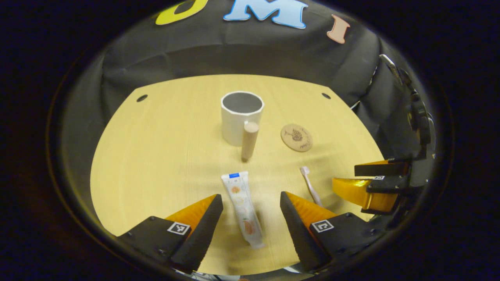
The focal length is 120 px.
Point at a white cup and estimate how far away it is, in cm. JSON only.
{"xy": [242, 104], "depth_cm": 23.2}
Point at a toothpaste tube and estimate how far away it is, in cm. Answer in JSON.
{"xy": [235, 180], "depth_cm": 18.4}
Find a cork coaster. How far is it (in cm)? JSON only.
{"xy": [295, 136], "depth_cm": 27.9}
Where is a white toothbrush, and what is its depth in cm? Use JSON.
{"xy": [304, 170], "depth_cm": 21.8}
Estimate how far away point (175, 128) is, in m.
0.25
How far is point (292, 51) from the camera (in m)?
0.38
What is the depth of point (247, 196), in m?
0.17
